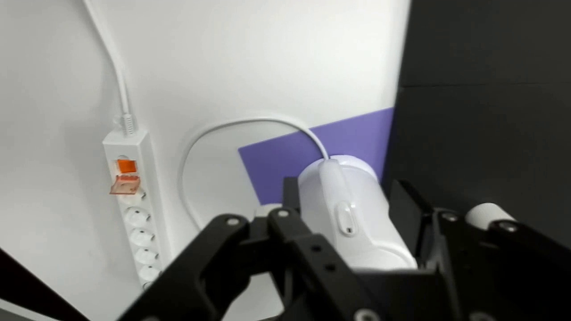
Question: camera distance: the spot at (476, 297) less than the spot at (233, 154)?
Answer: Yes

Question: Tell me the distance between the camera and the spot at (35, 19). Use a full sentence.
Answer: The range from the camera to the spot at (35, 19) is 37.8 cm.

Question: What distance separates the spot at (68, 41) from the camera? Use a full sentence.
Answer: Measured from the camera, the spot at (68, 41) is 39.3 cm away.

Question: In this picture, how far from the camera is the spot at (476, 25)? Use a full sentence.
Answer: The range from the camera to the spot at (476, 25) is 40.7 cm.

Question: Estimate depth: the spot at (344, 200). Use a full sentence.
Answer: From the viewpoint of this photo, the spot at (344, 200) is 38.0 cm away.

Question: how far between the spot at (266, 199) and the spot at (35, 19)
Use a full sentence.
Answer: The segment joining the spot at (266, 199) and the spot at (35, 19) has a length of 37.6 cm.

